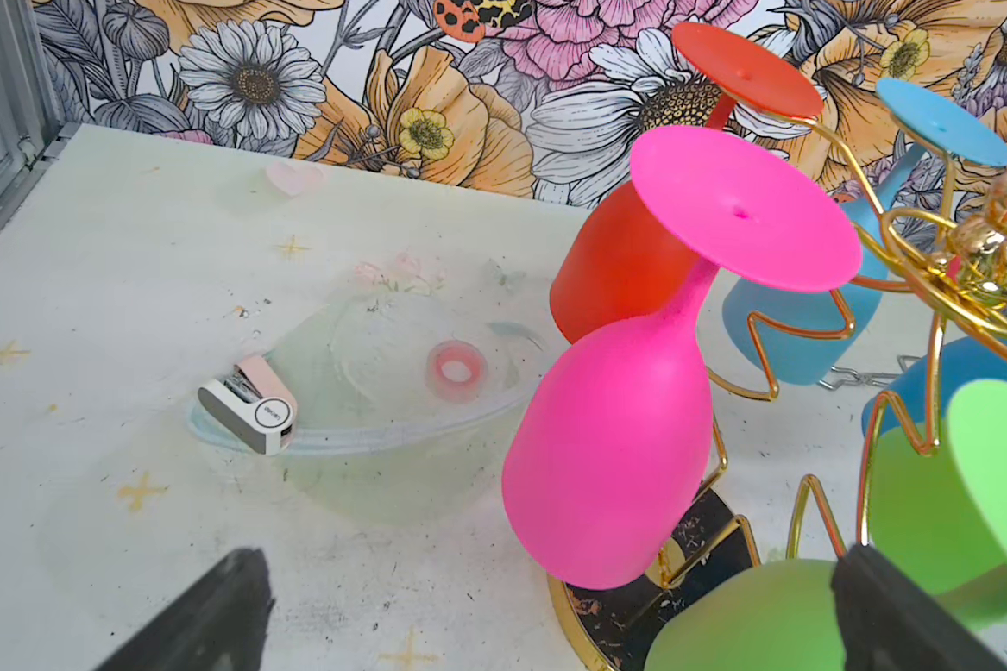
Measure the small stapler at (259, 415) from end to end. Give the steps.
Real size ≈ 6.1 cm
Opposite edges: (227, 375), (284, 446)
Apparent size = √((284 − 227)² + (446 − 375)²) = 91 px
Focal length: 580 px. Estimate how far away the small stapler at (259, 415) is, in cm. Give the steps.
Distance = focal length × real size ÷ apparent size = 580 × 6.1 ÷ 91 = 38.9 cm
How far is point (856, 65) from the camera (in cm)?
65.5
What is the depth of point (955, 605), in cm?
15.4
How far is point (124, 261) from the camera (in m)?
0.456
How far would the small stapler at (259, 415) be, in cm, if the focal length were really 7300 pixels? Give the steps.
Distance = focal length × real size ÷ apparent size = 7300 × 6.1 ÷ 91 = 489.3 cm
